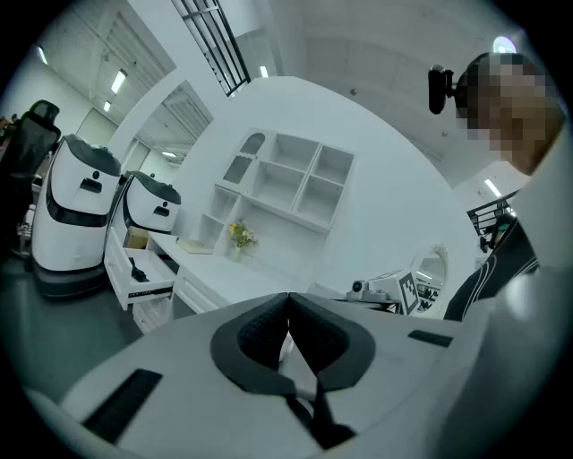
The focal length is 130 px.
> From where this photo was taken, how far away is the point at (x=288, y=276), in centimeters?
108.4 cm.
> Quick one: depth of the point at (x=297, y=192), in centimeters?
95.3 cm.
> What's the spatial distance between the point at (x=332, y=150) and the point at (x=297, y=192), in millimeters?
500 mm.
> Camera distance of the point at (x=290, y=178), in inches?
45.5 in.
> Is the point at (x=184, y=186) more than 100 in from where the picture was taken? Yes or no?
No.
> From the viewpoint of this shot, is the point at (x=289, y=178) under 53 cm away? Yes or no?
No.
